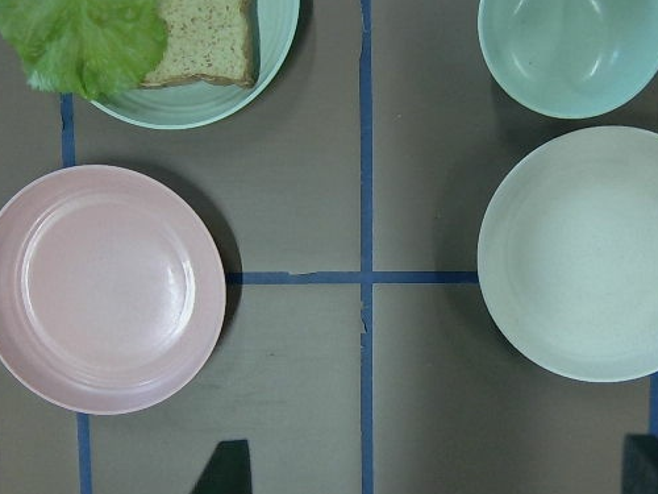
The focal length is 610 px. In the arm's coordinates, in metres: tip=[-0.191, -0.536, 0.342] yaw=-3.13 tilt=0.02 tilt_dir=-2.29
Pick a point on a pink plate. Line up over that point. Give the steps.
Pink plate: at (101, 291)
Spot straight below the gripper: (395, 262)
Offset right in the picture ≈ -0.243 m
Offset up in the picture ≈ -0.021 m
Picture right, in the arm's axes = (cos(yaw), sin(yaw)) = (cos(-3.13), sin(-3.13)) = (-1.000, -0.012)
Picture up, in the arm's axes = (-sin(yaw), cos(yaw)) = (0.012, -1.000)
Move = offset right · picture right + offset up · picture up = -0.243 · (-1.000, -0.012) + (-0.021) · (0.012, -1.000) = (0.243, 0.024) m
Goal = tip + move = (-0.191, -0.536) + (0.243, 0.024) = (0.052, -0.512) m
Length of the move = √(0.243² + 0.024²) = 0.244 m
Lined up to begin with (within 0.02 m)? 0.244 ≥ 0.02, so no
